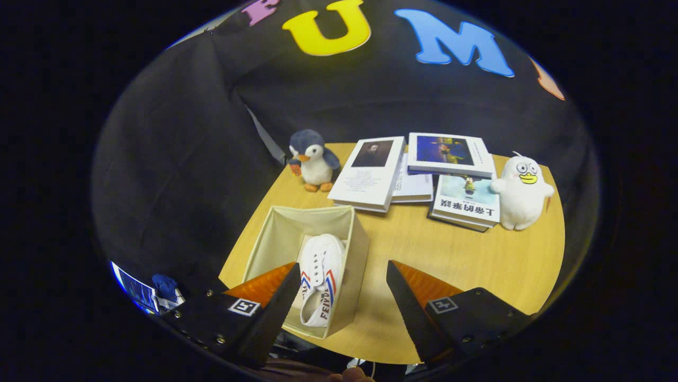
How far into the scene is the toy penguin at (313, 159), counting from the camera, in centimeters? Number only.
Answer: 49.2
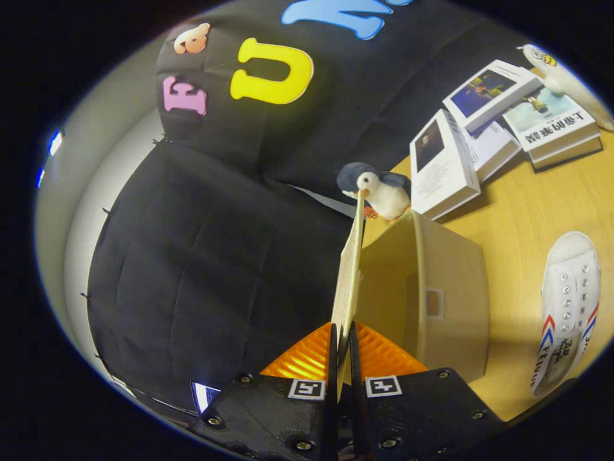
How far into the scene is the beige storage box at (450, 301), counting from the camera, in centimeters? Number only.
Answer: 18.1
